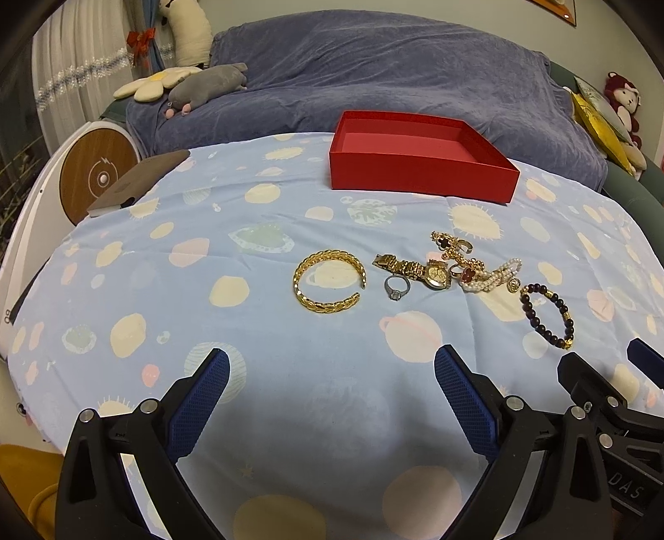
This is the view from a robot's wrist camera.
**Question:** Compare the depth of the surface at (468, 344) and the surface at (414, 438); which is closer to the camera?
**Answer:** The surface at (414, 438).

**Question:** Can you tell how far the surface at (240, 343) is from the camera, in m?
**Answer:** Approximately 0.168 metres.

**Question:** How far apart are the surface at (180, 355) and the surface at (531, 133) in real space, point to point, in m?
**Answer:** Approximately 1.175 metres.

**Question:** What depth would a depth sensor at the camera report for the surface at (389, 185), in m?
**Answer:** Approximately 0.290 metres.

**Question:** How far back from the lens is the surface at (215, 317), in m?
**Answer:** Approximately 0.183 metres.

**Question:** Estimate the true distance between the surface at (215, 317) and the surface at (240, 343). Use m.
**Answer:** Approximately 0.033 metres.

